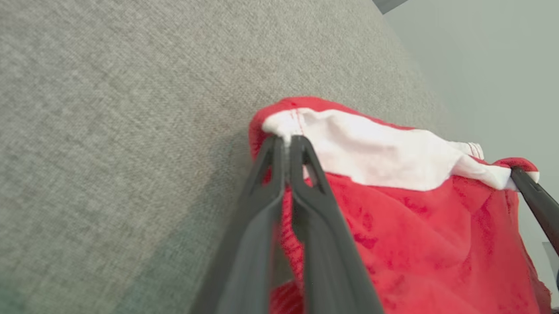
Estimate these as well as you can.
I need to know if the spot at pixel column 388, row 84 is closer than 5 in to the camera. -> No.
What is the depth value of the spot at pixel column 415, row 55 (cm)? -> 65.5
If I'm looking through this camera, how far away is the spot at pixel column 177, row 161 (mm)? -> 110
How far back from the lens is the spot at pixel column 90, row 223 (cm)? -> 9.0
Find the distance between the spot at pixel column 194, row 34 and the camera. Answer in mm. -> 125
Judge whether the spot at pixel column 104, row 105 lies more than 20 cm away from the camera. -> No.
